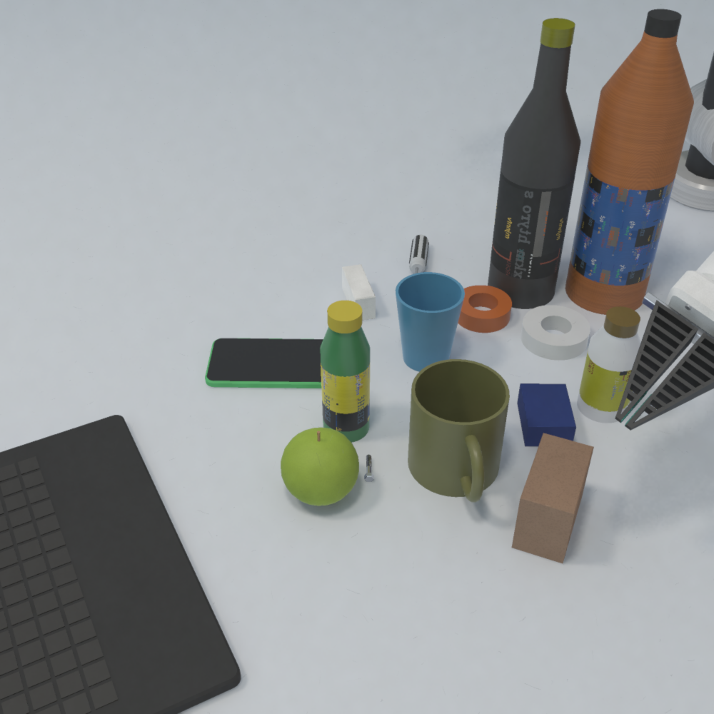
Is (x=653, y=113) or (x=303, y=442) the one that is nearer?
(x=303, y=442)

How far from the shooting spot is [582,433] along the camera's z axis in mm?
845

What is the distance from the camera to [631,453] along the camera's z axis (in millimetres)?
826

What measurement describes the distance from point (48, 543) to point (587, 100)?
1.070 meters

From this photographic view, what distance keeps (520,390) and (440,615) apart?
25.0 centimetres

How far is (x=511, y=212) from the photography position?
3.042 ft

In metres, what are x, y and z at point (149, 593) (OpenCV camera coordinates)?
(-0.161, 0.183, 0.695)

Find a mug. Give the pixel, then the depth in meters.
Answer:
[453, 442], 0.742 meters

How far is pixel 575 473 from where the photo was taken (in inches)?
28.41

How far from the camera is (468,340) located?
3.120 feet

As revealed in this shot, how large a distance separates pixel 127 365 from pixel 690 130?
0.748 m

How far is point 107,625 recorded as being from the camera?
0.674m

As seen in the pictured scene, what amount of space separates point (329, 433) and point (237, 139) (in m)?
0.685

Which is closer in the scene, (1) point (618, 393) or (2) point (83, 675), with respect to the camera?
(2) point (83, 675)

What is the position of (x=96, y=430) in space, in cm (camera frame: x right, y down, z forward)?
(-24.2, 6.8, 83.2)

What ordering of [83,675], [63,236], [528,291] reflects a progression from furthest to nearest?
1. [63,236]
2. [528,291]
3. [83,675]

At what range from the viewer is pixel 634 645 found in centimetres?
67.4

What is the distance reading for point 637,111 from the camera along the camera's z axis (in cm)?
83.8
